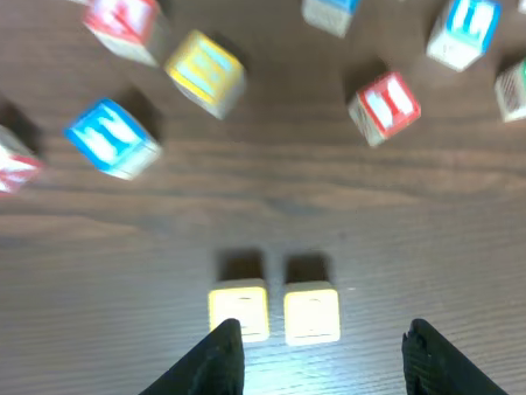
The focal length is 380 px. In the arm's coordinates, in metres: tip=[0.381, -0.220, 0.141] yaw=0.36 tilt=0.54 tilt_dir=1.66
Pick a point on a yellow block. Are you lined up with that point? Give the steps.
Yellow block: at (239, 298)
Where the gripper would land: (281, 272)
Offset right in the picture ≈ -0.024 m
Offset up in the picture ≈ -0.011 m
Picture right, in the arm's axes = (cos(yaw), sin(yaw)) = (cos(0.36), sin(0.36)) = (0.936, 0.352)
Picture up, in the arm's axes = (-sin(yaw), cos(yaw)) = (-0.352, 0.936)
Move = offset right * picture right + offset up * picture up = -0.024 * (0.936, 0.352) + (-0.011) * (-0.352, 0.936) = (-0.019, -0.019) m
Target = tip + move = (0.381, -0.220) + (-0.019, -0.019) = (0.362, -0.239) m
Distance to move = sqrt((-0.019)^2 + (-0.019)^2) = 0.027 m
Lined up (within 0.02 m)? 0.027 >= 0.02, so no
